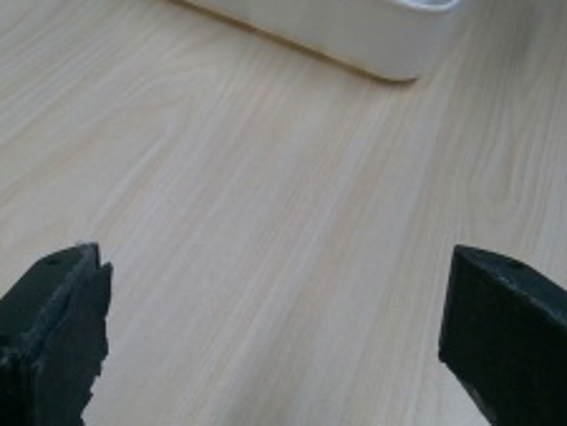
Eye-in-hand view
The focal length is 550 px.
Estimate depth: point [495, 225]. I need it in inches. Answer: 10.2 inches
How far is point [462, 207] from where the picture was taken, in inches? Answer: 10.4 inches
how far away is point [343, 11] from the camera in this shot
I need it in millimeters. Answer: 302 millimeters
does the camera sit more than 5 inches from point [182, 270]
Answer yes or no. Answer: Yes
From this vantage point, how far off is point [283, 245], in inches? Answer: 9.1 inches
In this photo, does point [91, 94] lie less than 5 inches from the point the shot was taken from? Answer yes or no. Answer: No
